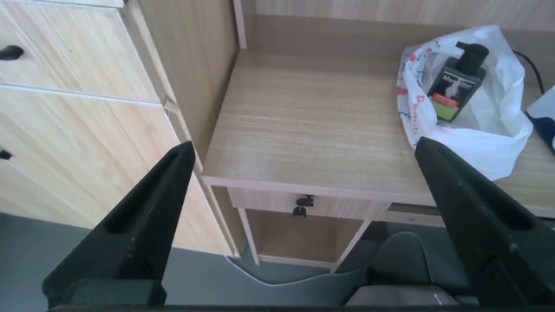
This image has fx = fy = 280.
depth at pixel 159,107: 37.6 cm
depth at pixel 75,120: 43.3 cm
depth at pixel 238,159: 45.6 cm
depth at pixel 364,207: 50.9 cm
depth at pixel 449,124: 50.5 cm
